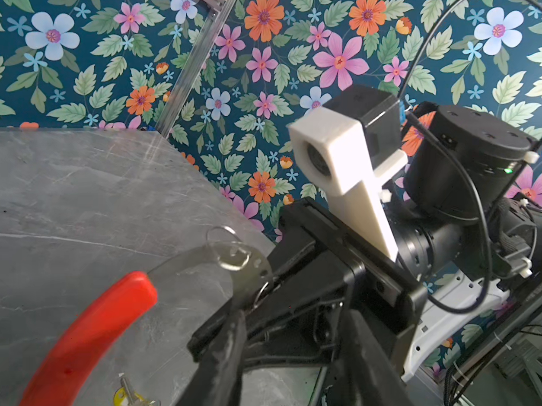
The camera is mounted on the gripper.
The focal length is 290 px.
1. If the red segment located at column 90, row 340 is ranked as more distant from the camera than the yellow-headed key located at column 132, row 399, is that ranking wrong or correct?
wrong
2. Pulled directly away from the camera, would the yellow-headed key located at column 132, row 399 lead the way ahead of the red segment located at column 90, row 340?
yes
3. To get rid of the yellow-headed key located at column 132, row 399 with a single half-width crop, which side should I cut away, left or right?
left
